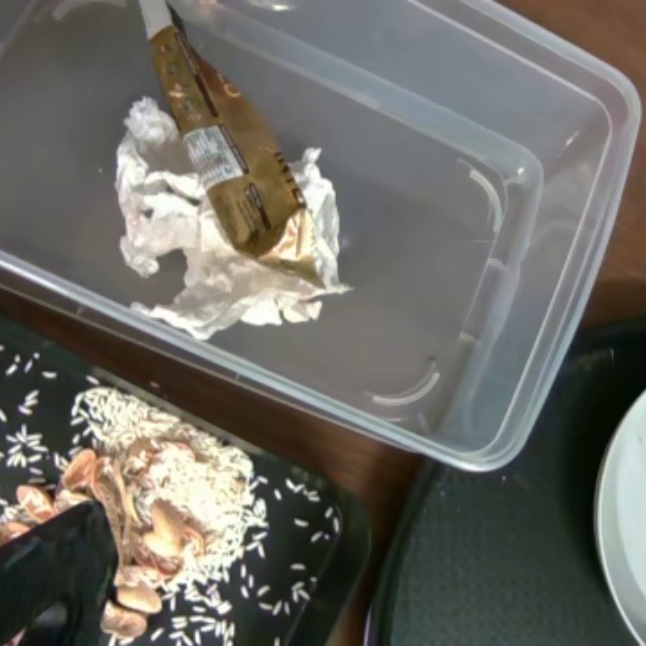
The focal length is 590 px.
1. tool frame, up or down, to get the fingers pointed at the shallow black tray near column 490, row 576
Down.
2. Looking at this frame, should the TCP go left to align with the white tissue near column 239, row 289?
Yes.
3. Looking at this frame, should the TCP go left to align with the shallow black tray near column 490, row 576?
No.
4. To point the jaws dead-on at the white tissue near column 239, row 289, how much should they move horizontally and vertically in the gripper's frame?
Left 7.3cm, down 3.0cm.
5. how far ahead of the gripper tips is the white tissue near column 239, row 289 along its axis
17.2cm.
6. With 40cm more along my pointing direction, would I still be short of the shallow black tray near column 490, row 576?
No.
